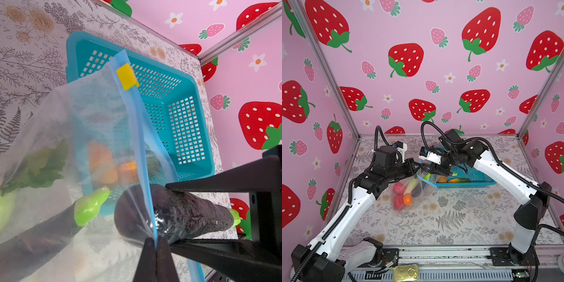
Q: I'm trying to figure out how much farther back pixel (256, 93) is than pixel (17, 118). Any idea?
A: About 36.9 centimeters.
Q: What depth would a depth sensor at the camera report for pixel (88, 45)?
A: Pixel (88, 45) sits about 31.6 centimeters away.
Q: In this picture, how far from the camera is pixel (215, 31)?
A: 69.9 centimeters or so.
